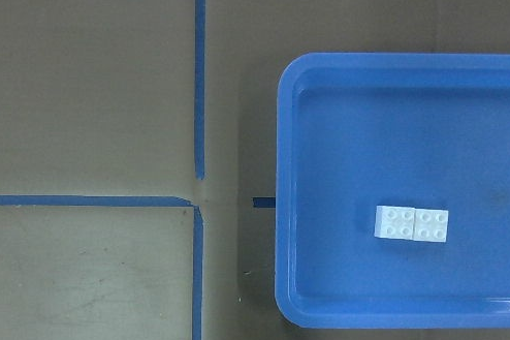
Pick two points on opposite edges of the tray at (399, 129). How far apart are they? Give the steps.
Real span ≈ 26.4 cm
Opposite edges: (407, 54), (407, 327)
Span in the image = 327 - 54 = 273 px
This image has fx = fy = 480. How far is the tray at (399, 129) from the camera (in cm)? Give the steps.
Distance = focal length × real span / span in the image = 480 × 26.4 / 273 = 46.4 cm
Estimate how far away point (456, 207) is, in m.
0.496
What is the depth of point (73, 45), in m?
0.483
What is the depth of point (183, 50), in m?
0.483
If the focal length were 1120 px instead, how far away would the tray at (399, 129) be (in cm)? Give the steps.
Distance = focal length × real span / span in the image = 1120 × 26.4 / 273 = 108.3 cm
